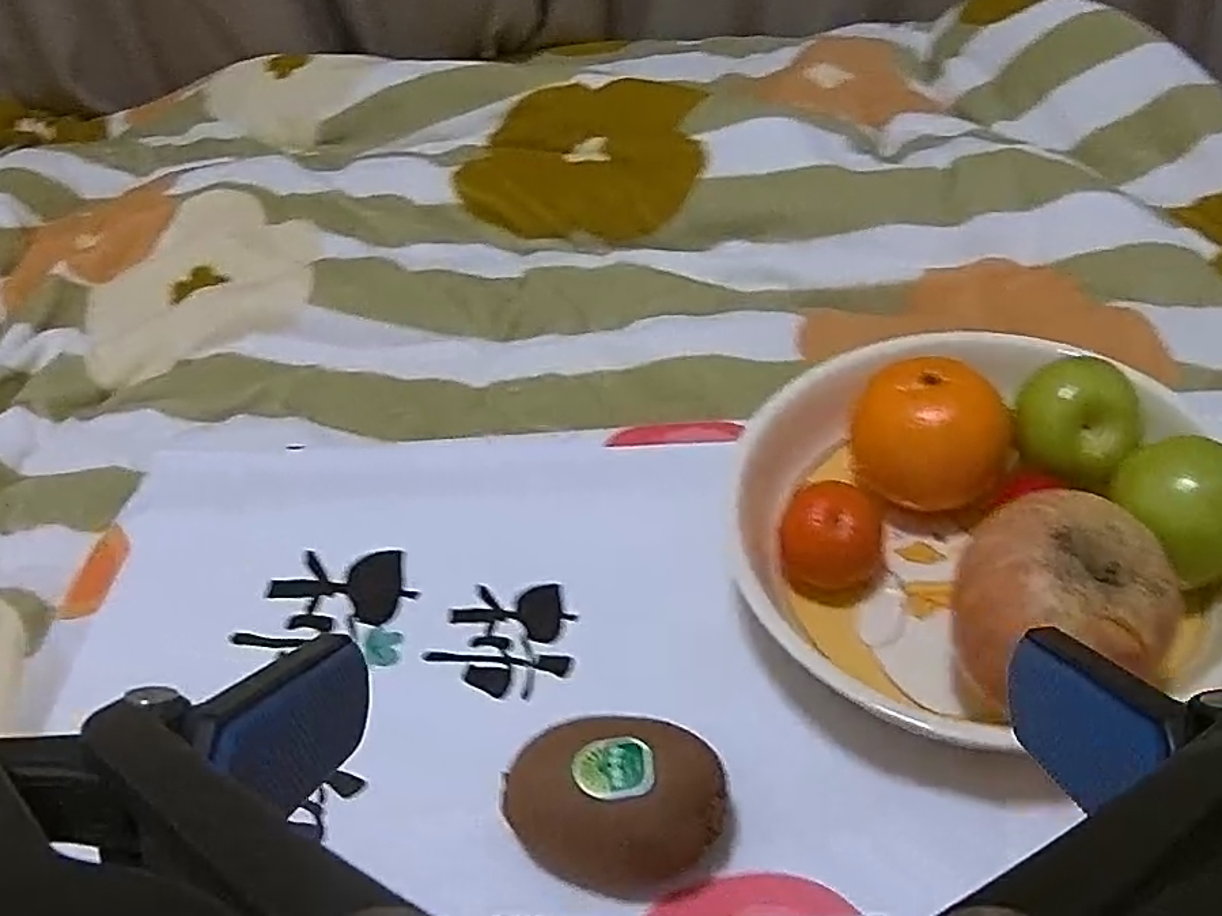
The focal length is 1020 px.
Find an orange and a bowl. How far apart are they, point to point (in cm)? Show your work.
Orange: pixel (931, 421), depth ~ 35.7 cm
Bowl: pixel (878, 648), depth ~ 33.1 cm
Gap across the image ~ 8.0 cm
Depth gap = 35.7 - 33.1 = 2.6 cm
Straight-line distance = sqrt(gap across the image**2 + depth gap**2) = sqrt(8.0**2 + 2.6**2) = 8.4 cm
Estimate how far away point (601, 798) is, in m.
0.262
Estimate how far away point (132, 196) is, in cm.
103.9
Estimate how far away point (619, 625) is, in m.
0.355
